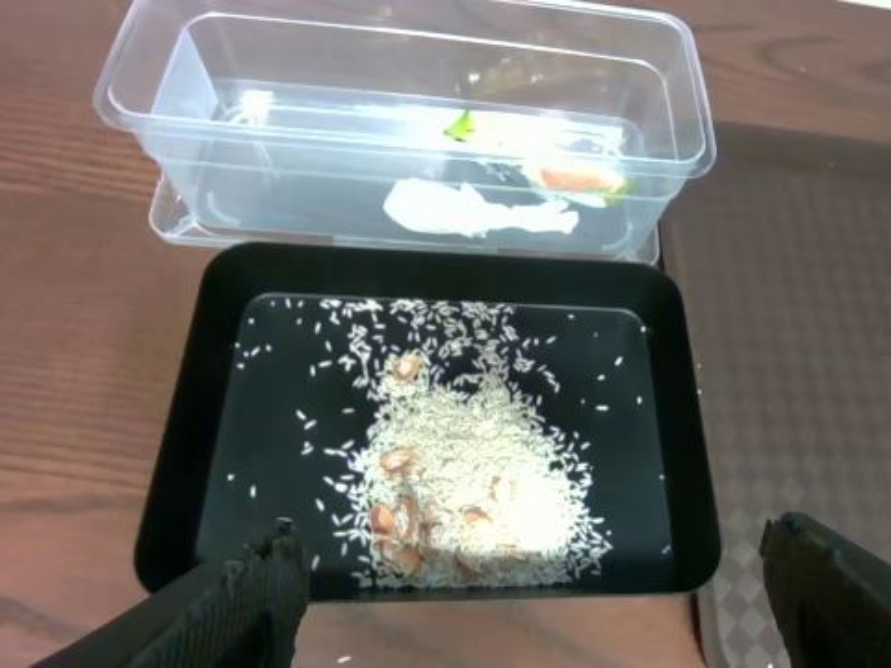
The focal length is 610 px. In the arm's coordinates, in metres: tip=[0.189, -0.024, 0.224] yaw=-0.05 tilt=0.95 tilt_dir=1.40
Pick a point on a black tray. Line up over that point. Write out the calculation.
Black tray: at (231, 435)
Spot straight below the gripper: (447, 620)
Error right in the picture ≈ -0.124 m
Error up in the picture ≈ 0.089 m
Picture right, in the arm's axes = (cos(yaw), sin(yaw)) = (cos(-0.05), sin(-0.05)) = (0.999, -0.050)
Picture up, in the arm's axes = (-sin(yaw), cos(yaw)) = (0.050, 0.999)
Move = error right × picture right + error up × picture up = -0.124 × (0.999, -0.050) + 0.089 × (0.050, 0.999) = (-0.119, 0.095) m
New position = tip + move = (0.189, -0.024) + (-0.119, 0.095) = (0.070, 0.071) m
Length of the move = √((-0.119)² + 0.095²) = 0.152 m
Already lined up (within 0.02 m)? 0.152 ≥ 0.02, so no
